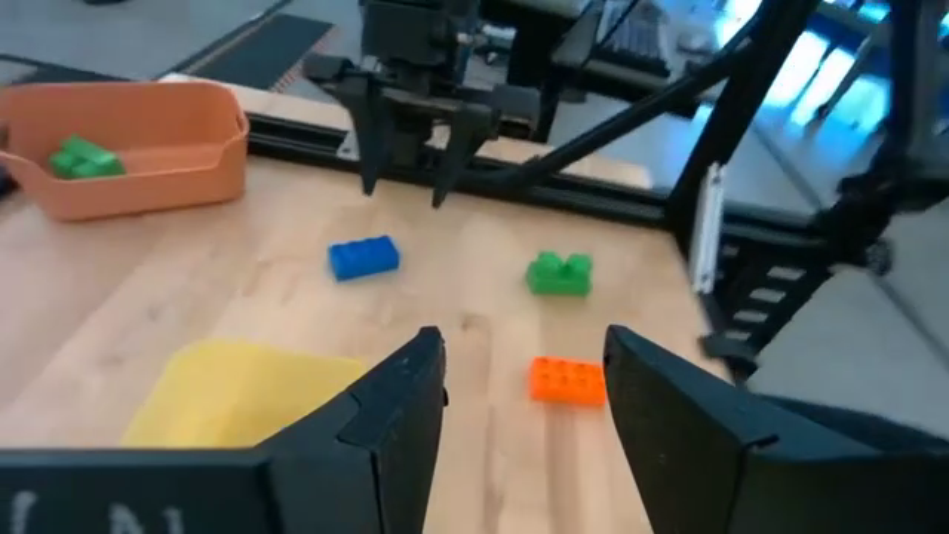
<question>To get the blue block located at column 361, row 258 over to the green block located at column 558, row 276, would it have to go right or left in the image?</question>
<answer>right</answer>
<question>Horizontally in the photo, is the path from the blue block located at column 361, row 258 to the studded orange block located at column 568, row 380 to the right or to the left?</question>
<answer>right</answer>
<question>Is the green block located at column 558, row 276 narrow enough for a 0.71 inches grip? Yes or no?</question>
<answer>No.</answer>
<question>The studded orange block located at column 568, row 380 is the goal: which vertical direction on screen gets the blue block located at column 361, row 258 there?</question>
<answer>down</answer>
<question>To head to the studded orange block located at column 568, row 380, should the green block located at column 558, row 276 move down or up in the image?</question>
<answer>down</answer>
